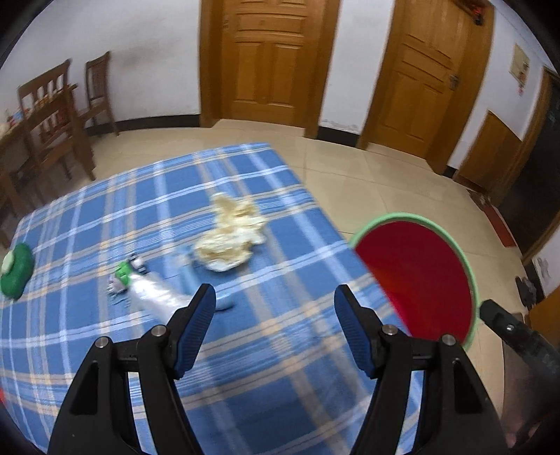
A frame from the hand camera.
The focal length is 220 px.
**Which has the lower depth value, the blue plaid tablecloth seen at column 105, row 217 or the point seen at column 123, row 272? Answer in a sentence.**
The point seen at column 123, row 272 sits closer.

**The spot at pixel column 433, row 173 is how far from the camera (mm)? Answer in a sentence.**
The depth is 1633 millimetres.

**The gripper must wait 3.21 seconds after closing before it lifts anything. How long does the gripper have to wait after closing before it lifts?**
3.21 seconds

**Which has more distance from the camera: the spot at pixel column 150, row 113 or the crumpled yellow-white paper wad seen at column 229, row 236? Tell me briefly.**
The spot at pixel column 150, row 113, I'd say.

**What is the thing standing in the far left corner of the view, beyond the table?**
It is a wooden chair.

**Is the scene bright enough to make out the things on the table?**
Yes, the scene is well lit and the things on the table are easy to see.

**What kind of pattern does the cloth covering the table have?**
It has a plaid pattern of crossing lines and squares.

